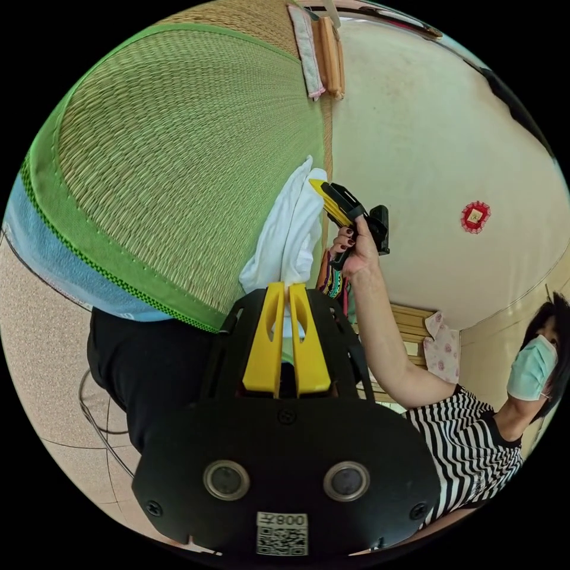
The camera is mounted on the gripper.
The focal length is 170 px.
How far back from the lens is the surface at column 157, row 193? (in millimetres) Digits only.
72

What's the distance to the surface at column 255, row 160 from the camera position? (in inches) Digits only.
6.5

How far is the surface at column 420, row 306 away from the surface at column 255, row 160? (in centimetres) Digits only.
252.2

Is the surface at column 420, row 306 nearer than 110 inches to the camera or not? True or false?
True

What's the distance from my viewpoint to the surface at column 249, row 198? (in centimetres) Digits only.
17.8

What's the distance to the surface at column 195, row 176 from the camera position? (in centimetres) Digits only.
9.5

